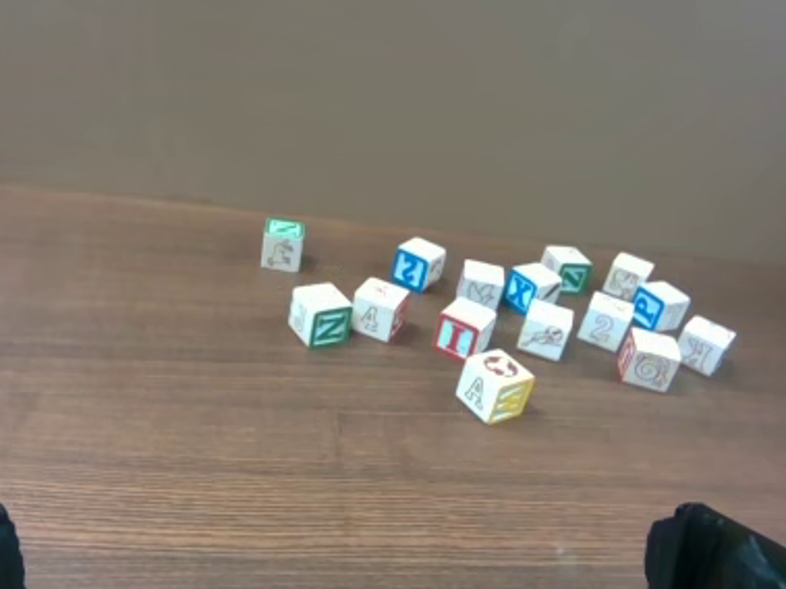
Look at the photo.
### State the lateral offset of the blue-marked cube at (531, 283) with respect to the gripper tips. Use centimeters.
14 centimeters to the right

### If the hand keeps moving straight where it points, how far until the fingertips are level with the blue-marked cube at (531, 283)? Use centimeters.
40 centimeters

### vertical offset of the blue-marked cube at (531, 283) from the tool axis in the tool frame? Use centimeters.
14 centimeters down

